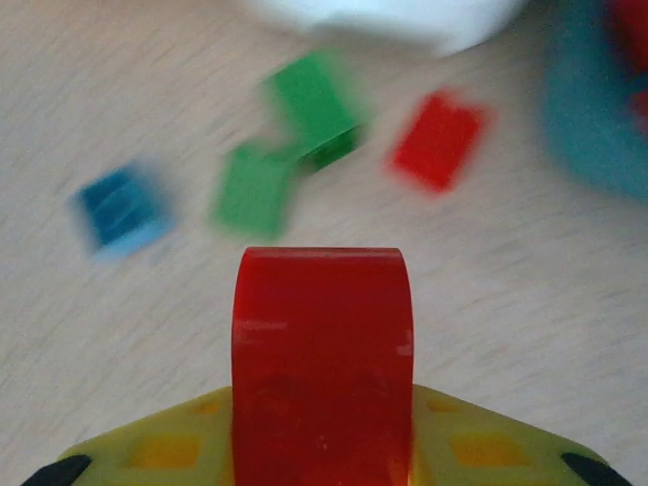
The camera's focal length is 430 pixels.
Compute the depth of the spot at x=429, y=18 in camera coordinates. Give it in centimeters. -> approx. 17.5cm
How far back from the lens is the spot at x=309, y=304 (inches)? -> approx. 2.9in
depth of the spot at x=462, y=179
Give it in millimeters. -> approx. 209mm
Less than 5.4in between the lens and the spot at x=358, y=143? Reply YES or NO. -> NO
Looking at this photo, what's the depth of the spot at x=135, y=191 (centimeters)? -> approx. 19.3cm
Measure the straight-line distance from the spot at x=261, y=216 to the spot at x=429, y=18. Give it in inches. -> approx. 4.2in
